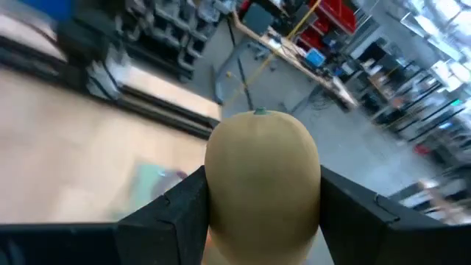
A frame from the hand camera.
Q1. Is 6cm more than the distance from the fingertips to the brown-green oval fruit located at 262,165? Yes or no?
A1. Yes.

